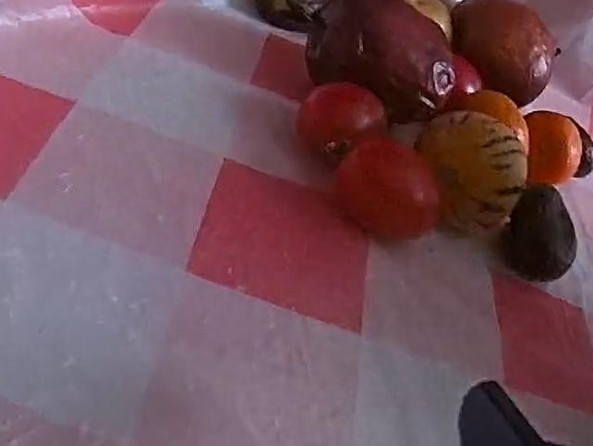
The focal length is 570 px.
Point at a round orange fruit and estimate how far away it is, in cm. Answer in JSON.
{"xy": [555, 141], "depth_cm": 24.6}
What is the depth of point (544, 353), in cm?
18.8
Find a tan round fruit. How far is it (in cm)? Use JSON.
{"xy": [478, 162], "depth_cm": 19.1}
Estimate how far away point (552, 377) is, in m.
0.181
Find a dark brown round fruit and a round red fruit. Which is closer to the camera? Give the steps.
Dark brown round fruit: pixel (504, 37), depth: about 26.0 cm
Round red fruit: pixel (386, 187), depth: about 18.3 cm
Compare the depths: 18.3 < 26.0
Closer to the camera: round red fruit
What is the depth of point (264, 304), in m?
0.163
